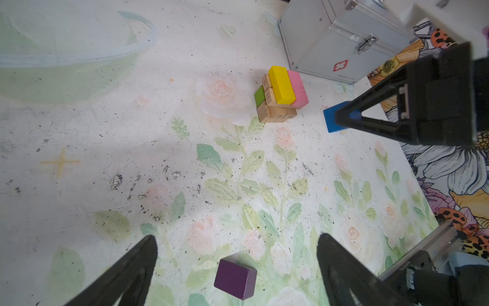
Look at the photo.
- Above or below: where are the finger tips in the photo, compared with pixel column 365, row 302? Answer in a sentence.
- In the photo, the finger tips are above pixel column 365, row 302.
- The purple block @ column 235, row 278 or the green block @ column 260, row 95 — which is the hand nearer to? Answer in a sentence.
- I'd say the purple block.
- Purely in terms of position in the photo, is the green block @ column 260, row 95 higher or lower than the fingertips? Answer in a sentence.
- In the photo, the green block @ column 260, row 95 appears higher than the fingertips.
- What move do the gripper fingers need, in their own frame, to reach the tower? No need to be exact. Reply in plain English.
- 7 centimetres to the right, 4 centimetres up and 22 centimetres forward in the hand's frame.
